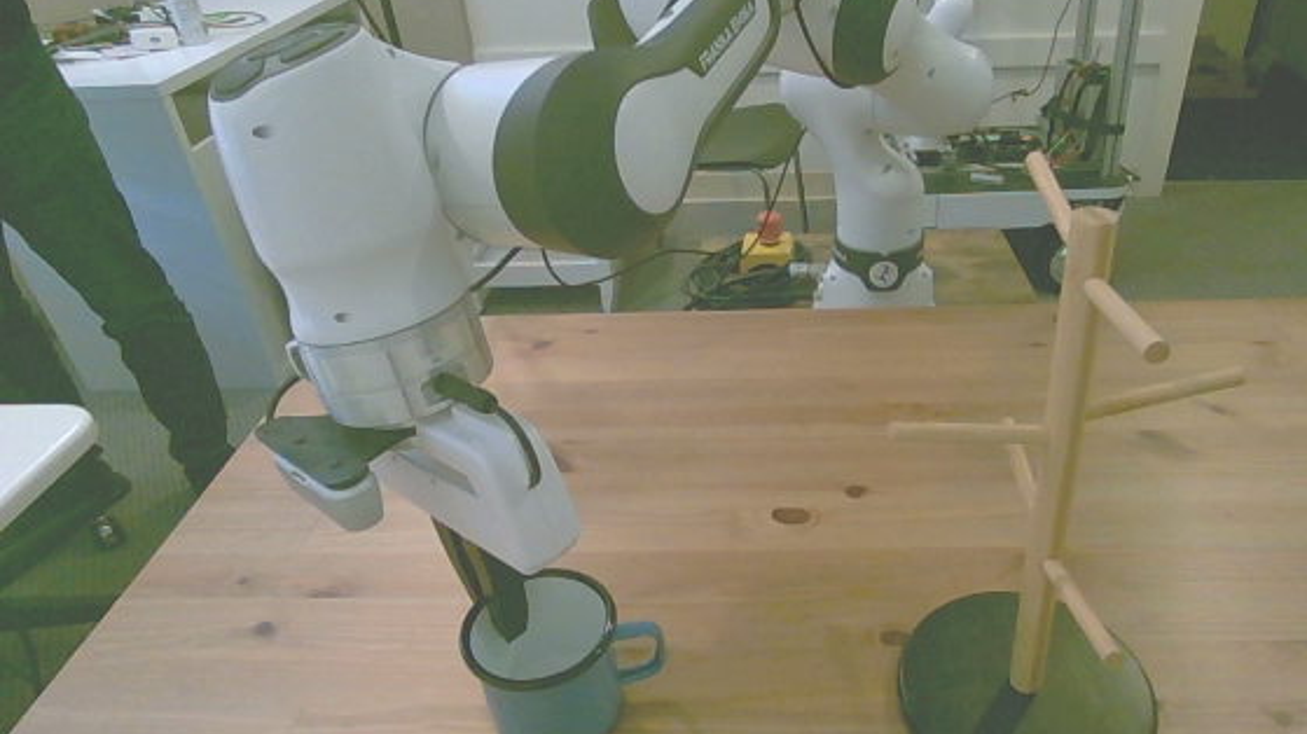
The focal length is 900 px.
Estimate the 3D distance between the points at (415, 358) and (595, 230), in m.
0.11
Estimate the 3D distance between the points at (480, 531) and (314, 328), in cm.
12.6
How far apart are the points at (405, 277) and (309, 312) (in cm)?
4.7
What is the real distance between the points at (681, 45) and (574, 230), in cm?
11.8
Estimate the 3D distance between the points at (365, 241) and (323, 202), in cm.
2.4
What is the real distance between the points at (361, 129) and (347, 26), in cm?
5.2
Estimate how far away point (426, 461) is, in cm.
47.6
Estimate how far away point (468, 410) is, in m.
0.43
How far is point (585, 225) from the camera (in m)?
0.42
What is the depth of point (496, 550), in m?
0.45
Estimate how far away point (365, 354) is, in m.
0.42
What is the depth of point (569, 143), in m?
0.40
